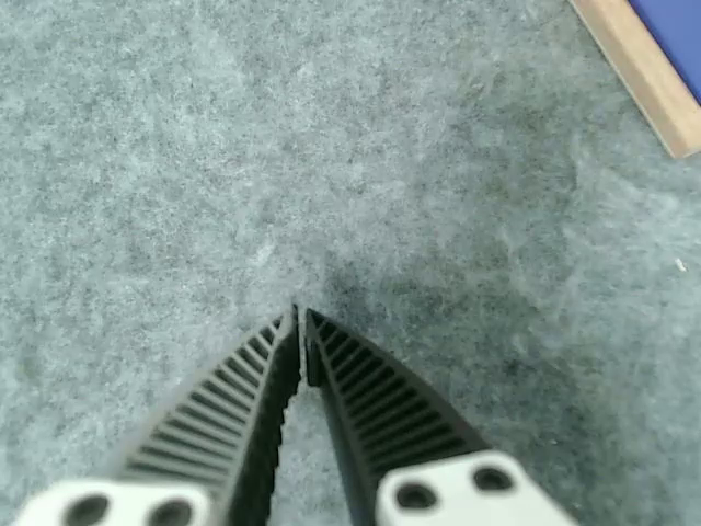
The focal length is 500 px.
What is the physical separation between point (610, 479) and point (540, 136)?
3.86 inches

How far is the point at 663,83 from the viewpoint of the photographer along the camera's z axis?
13.8 cm

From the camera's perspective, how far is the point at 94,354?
148mm

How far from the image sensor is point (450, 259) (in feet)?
0.473

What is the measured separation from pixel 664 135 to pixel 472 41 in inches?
2.39

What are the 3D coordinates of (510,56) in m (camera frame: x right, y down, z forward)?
(0.052, -0.060, 0.150)

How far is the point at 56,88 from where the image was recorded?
0.161 meters

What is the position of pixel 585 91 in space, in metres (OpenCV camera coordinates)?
(0.072, -0.048, 0.146)

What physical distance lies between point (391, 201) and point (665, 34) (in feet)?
0.300

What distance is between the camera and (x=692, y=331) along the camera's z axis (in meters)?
0.139

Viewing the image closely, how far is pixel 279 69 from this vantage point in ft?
0.513

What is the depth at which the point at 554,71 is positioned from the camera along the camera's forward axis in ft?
0.486

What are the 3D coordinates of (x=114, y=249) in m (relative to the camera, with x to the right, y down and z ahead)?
(-0.068, -0.002, 0.151)

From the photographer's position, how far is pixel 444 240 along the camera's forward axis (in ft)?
0.475

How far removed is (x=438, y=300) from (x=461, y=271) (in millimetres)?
11

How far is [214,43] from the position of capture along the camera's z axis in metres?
0.159

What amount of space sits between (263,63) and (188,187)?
46mm

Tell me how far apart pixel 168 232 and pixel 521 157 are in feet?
0.351
